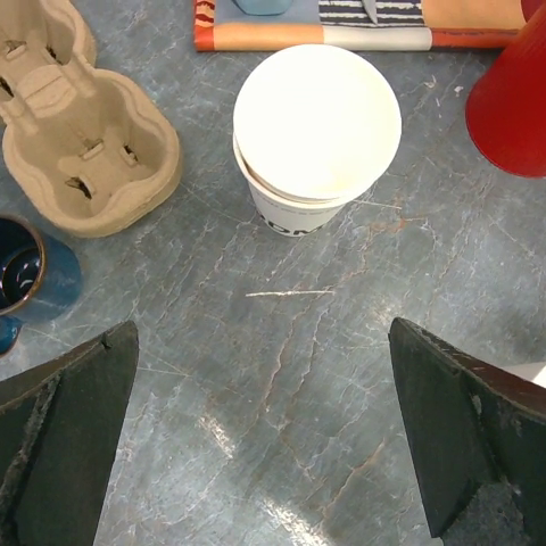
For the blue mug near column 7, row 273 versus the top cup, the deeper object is the blue mug.
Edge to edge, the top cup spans 89mm.
